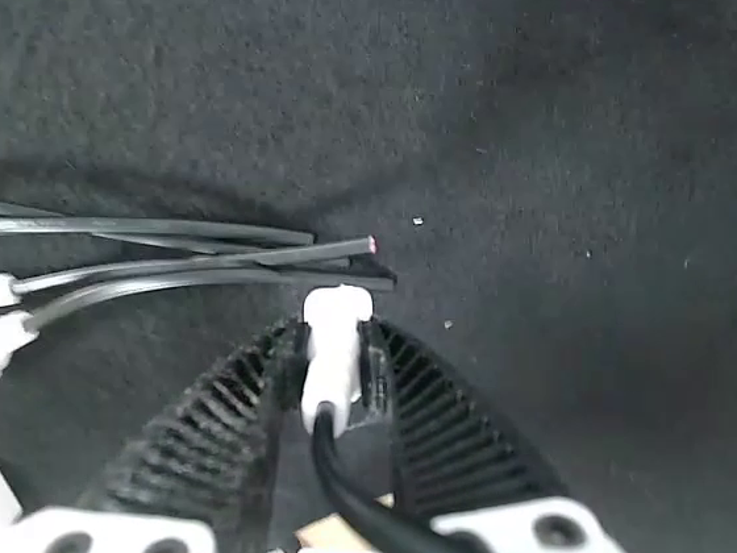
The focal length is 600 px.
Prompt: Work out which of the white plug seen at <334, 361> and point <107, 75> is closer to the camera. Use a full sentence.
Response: Of the white plug seen at <334, 361> and point <107, 75>, the shallower in depth is the white plug seen at <334, 361>.

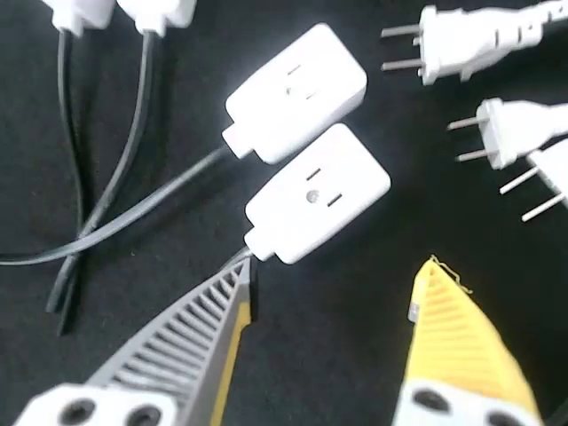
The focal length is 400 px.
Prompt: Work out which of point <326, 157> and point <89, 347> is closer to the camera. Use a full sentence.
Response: Of point <326, 157> and point <89, 347>, the shallower in depth is point <326, 157>.

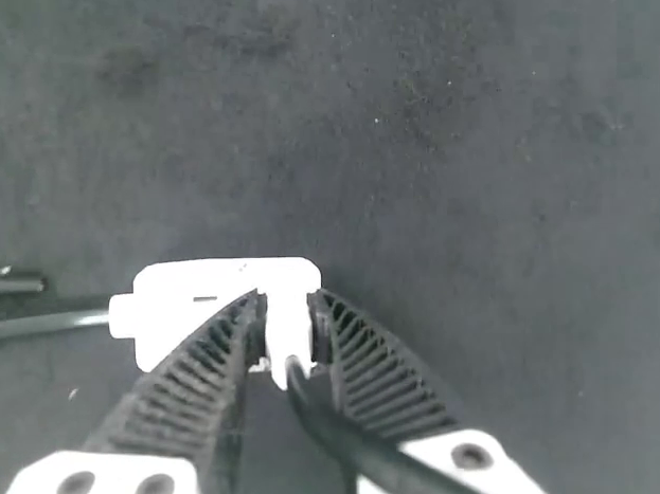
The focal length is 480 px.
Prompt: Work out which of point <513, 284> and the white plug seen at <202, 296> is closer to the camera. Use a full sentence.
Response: Of point <513, 284> and the white plug seen at <202, 296>, the shallower in depth is the white plug seen at <202, 296>.

